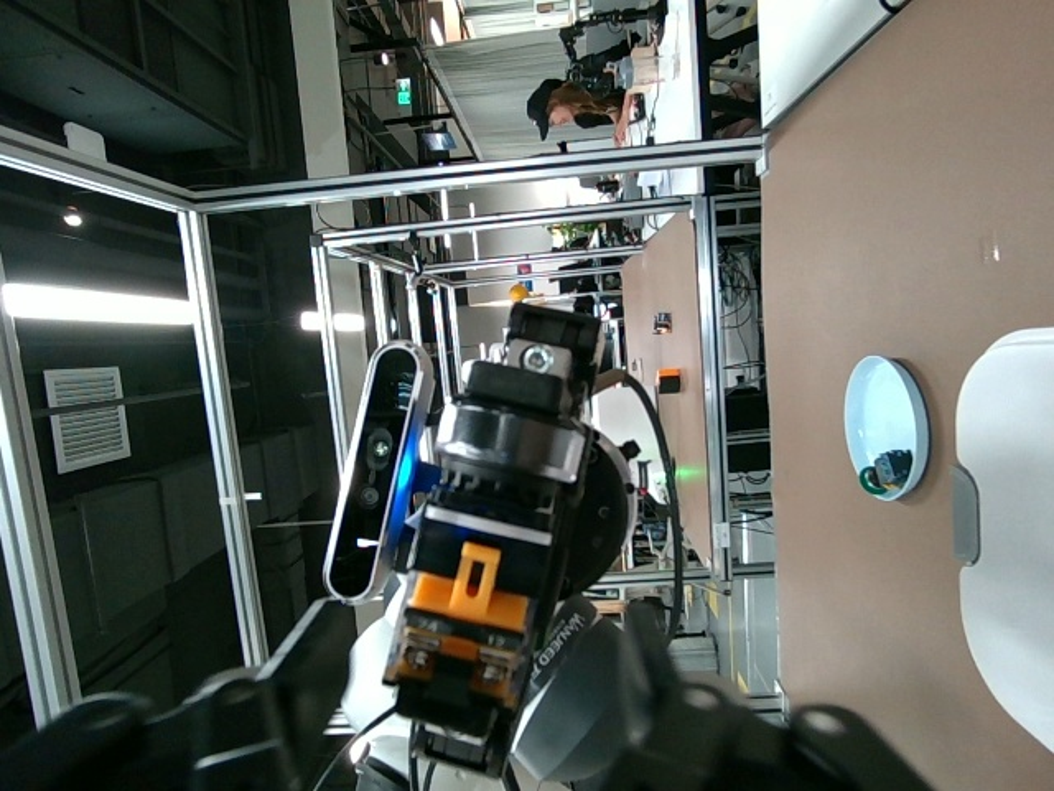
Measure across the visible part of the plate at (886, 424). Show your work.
Physical span ≈ 17.8 cm
Opposite edges: (886, 358), (886, 500)
Apparent span = 500 − 358 = 142 px
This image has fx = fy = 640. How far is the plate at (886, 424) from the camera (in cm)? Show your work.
Depth = focal length × physical span ÷ apparent span = 640 × 17.8 ÷ 142 = 80.2 cm
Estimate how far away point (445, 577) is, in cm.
23.7
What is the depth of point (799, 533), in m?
1.200
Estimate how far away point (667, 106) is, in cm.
230.9
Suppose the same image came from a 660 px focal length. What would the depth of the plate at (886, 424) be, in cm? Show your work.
Depth = focal length × physical span ÷ apparent span = 660 × 17.8 ÷ 142 = 82.7 cm
